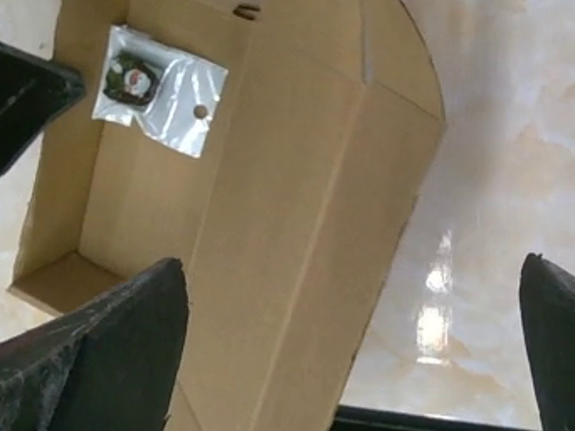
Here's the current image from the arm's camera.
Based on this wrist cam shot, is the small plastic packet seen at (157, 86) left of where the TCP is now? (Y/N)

Y.

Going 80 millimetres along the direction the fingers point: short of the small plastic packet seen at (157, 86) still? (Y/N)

Y.

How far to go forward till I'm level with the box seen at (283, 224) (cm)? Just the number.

6.4

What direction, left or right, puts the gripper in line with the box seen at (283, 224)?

left

